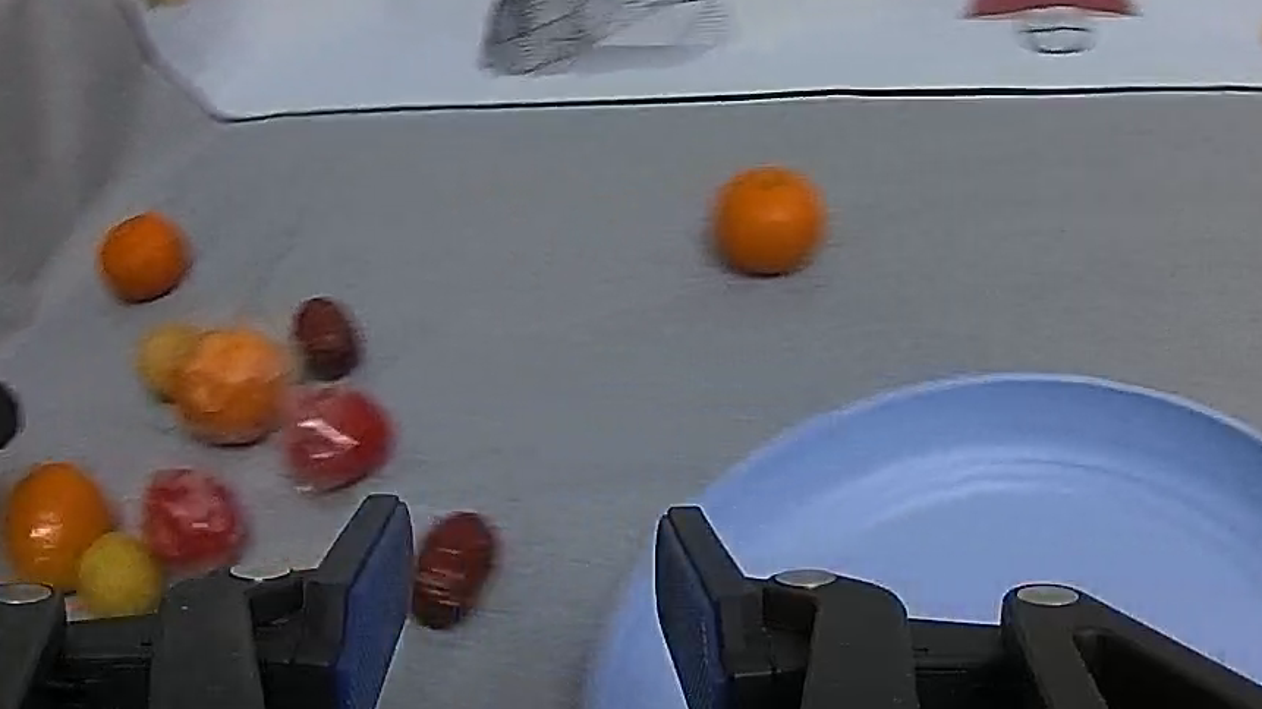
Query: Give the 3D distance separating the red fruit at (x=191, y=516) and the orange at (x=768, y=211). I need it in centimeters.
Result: 21.3 centimeters
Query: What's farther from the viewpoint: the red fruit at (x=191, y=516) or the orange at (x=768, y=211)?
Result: The orange.
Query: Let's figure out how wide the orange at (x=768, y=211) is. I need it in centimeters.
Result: Somewhere near 3.9 centimeters.
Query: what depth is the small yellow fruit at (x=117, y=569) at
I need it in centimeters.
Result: Its depth is about 29.3 centimeters.
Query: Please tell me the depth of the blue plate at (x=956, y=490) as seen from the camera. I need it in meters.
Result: Approximately 0.276 meters.
